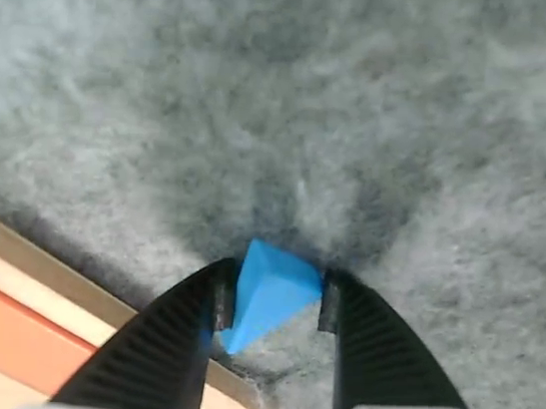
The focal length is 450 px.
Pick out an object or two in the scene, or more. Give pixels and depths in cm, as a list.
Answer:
- light blue triangle [269,282]: 10.6 cm

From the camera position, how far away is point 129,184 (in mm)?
104

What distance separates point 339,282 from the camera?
0.113m

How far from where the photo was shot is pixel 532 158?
99mm

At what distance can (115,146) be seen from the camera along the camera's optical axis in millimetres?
98

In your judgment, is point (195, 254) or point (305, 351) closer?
point (195, 254)

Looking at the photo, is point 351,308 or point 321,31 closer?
point 321,31

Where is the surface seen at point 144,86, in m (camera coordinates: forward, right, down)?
(0.091, -0.026, -0.024)

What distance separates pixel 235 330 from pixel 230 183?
0.039 m

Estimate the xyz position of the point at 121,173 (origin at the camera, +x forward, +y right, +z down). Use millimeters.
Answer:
(102, -34, -7)

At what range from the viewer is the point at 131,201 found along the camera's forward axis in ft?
0.351

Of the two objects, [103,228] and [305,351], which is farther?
[305,351]

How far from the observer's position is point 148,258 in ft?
0.385

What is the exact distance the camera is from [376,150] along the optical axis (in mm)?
98

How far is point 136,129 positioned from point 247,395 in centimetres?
8.9

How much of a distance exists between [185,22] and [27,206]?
59 millimetres

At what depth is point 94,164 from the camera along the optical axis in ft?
0.332

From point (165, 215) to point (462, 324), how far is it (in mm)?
89
